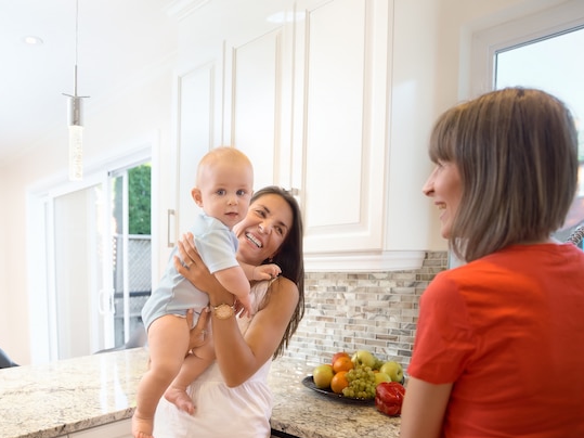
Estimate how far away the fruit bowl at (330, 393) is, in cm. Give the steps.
Edges: (302, 380), (372, 404)
Physical size ≈ 24.6 cm
Apparent size = √((372 − 302)² + (404 − 380)²) = 74 px
Focal length ≈ 420 px
Depth = focal length × physical size / apparent size = 420 × 24.6 / 74 = 139.6 cm
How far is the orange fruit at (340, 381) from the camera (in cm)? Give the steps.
Edges: (339, 371), (339, 394)
Physical size ≈ 7.6 cm
Apparent size = 394 − 371 = 23 px
Depth = focal length × physical size / apparent size = 420 × 7.6 / 23 = 138.8 cm
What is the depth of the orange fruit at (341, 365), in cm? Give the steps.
Edges: (332, 364), (353, 364)
Physical size ≈ 7.5 cm
Apparent size = 353 − 332 = 21 px
Depth = focal length × physical size / apparent size = 420 × 7.5 / 21 = 150.0 cm
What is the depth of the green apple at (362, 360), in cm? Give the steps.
Edges: (352, 359), (376, 359)
Physical size ≈ 8.5 cm
Apparent size = 376 − 352 = 24 px
Depth = focal length × physical size / apparent size = 420 × 8.5 / 24 = 148.8 cm
